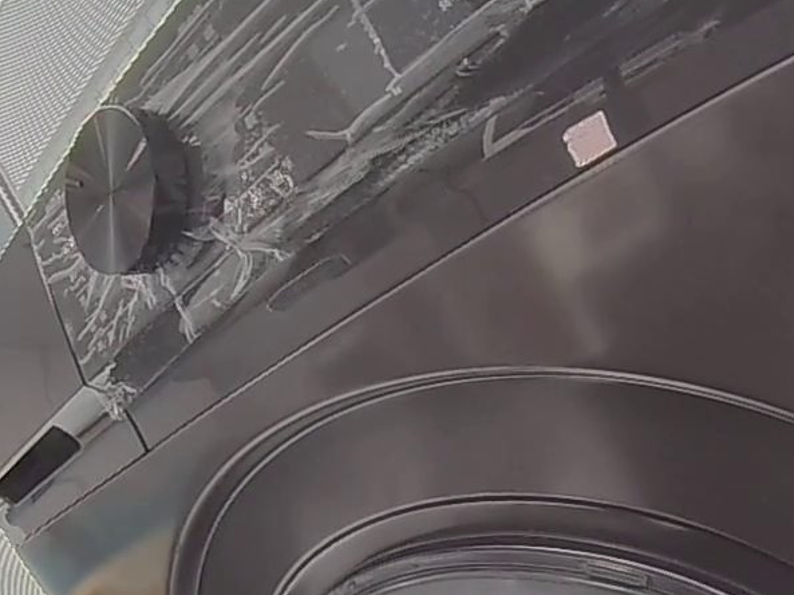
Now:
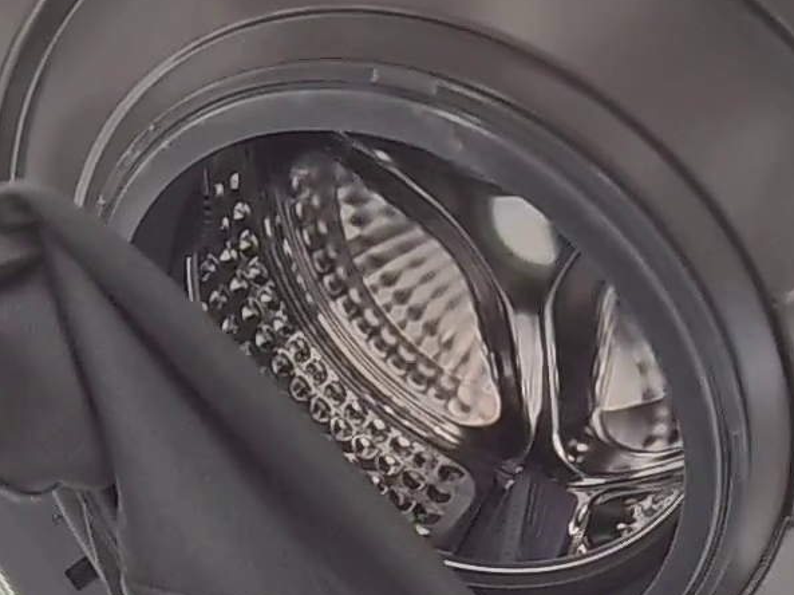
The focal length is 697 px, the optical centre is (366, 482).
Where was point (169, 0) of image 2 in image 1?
[354, 478]
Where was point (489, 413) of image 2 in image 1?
out of view
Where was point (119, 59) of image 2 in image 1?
[305, 518]
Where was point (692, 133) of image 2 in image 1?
out of view
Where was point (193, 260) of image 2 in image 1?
out of view
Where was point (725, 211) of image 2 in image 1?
out of view
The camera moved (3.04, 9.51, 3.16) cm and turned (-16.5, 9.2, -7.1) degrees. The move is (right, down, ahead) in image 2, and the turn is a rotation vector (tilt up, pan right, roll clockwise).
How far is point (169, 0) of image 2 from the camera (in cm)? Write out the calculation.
Match in image 1: (354, 478)
Lens distortion: too large to triangulate
Depth by eye: about 21.6 cm
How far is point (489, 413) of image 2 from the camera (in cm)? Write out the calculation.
Match in image 1: out of view, so can't triangulate
Depth by eye: about 62.5 cm
